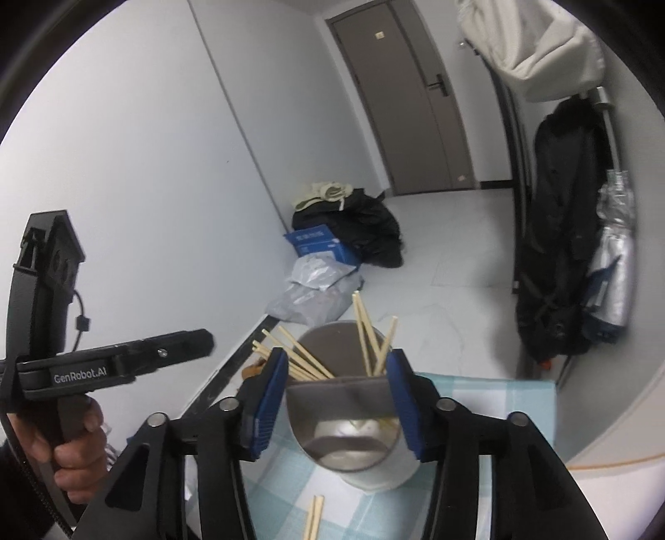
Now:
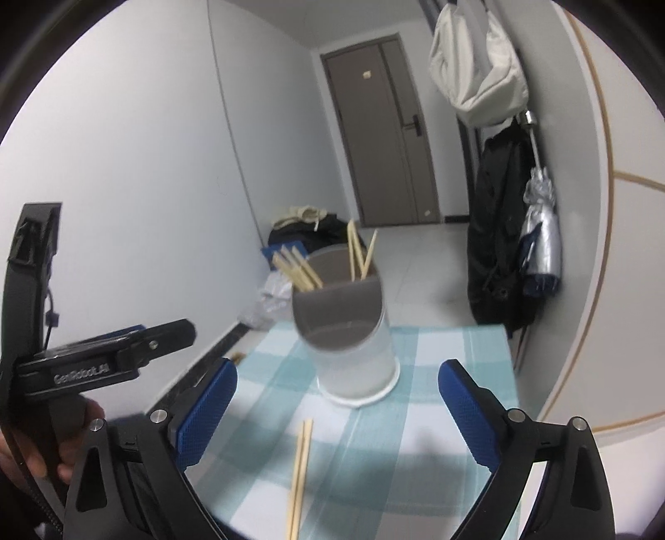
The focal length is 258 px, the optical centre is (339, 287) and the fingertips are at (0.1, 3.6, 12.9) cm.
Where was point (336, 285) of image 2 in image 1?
[348, 377]
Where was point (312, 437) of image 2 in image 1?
[322, 517]
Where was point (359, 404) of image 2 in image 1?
[373, 488]
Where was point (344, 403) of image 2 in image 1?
[356, 485]
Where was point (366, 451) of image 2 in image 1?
[377, 536]
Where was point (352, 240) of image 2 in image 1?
[360, 316]
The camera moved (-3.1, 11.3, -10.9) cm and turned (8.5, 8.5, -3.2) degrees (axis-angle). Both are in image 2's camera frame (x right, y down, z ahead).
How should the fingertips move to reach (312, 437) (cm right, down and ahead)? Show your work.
Same point in image 1: (322, 517)
Lens distortion: too large to triangulate
Depth by eye ≈ 27.3 cm
Right of the camera ≈ -3.2 cm
Down from the camera ≈ 18.3 cm
From the fingertips = (right, down, depth) - fingertips = (-3.2, 18.3, 27.3) - (0.1, 3.6, 12.9) = (-3.3, 14.7, 14.4) cm
Would closing now pinch that exact spot? no
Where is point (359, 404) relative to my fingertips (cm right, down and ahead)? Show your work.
Same point in image 1: (373, 488)
Lens distortion: too large to triangulate
Depth by eye ≈ 29.7 cm
Right of the camera ≈ 2.5 cm
Down from the camera ≈ 14.7 cm
From the fingertips = (right, down, depth) - fingertips = (2.5, 14.7, 29.7) - (0.1, 3.6, 12.9) = (2.4, 11.1, 16.8) cm
Would closing now pinch that exact spot? no
